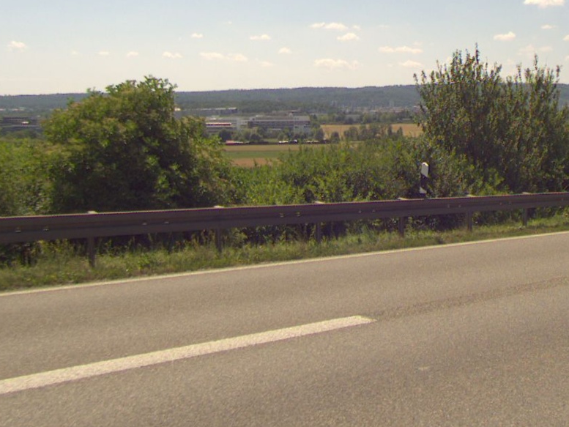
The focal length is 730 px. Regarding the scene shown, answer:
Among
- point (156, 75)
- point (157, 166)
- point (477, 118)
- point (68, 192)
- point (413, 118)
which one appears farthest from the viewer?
point (413, 118)

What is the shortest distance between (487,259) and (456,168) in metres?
9.75

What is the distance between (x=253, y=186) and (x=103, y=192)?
15.5 ft

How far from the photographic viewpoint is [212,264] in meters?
10.3

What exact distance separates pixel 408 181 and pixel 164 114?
23.7ft

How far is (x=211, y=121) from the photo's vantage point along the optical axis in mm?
14734

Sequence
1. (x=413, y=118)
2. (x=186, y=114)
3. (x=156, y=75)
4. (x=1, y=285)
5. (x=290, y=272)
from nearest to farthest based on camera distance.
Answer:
1. (x=1, y=285)
2. (x=290, y=272)
3. (x=156, y=75)
4. (x=186, y=114)
5. (x=413, y=118)

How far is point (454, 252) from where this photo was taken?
37.5 ft

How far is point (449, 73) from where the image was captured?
2282 cm

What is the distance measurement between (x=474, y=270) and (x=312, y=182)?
7927 mm

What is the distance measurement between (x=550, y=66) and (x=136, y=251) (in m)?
16.9

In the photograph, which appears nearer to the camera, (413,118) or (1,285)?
(1,285)

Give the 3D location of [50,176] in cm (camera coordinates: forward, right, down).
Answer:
(1347, -420, -66)

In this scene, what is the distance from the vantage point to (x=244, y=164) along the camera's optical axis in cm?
1717

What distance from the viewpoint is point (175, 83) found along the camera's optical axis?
1395 centimetres

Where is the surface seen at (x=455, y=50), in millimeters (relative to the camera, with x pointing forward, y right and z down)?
(21386, 5200, -4724)

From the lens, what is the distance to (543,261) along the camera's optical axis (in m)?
10.3

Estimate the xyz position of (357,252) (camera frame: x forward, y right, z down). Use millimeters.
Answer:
(11474, 1171, 580)

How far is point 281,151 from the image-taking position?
17.6 metres

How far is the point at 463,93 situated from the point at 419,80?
1578 mm

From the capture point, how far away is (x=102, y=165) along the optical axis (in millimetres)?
12476

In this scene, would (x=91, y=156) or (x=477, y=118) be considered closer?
(x=91, y=156)
